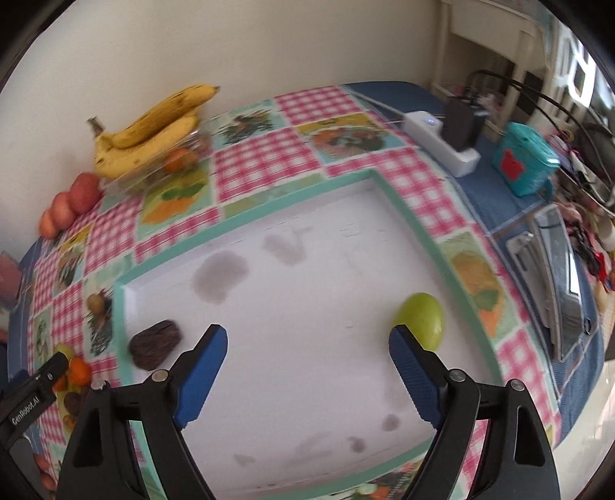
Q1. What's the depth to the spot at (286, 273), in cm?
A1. 19.8 cm.

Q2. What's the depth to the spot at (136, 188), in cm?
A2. 26.1 cm.

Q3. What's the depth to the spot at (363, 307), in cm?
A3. 17.9 cm.

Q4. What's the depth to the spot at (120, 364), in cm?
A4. 14.8 cm.

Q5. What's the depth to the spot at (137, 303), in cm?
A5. 19.9 cm.

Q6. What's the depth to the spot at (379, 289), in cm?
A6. 18.4 cm.

